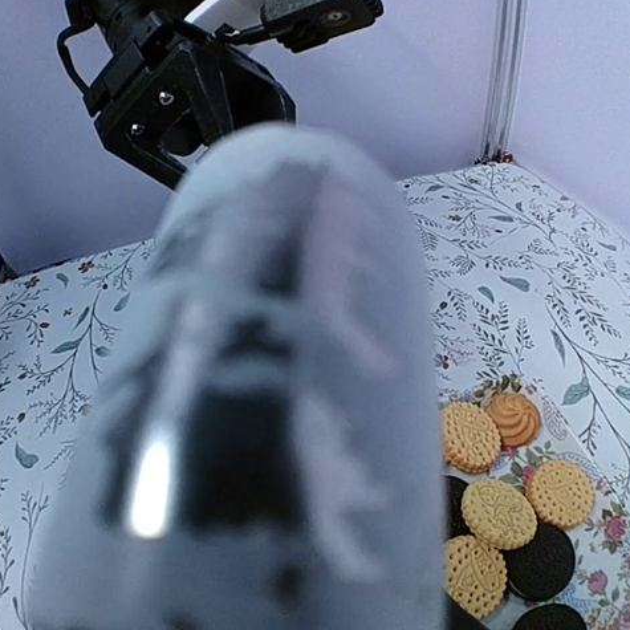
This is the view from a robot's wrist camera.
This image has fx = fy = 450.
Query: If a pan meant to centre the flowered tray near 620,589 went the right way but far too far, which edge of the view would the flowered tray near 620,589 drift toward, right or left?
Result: left
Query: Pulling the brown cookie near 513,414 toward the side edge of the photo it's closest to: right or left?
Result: right
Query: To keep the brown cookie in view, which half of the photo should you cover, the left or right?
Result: left
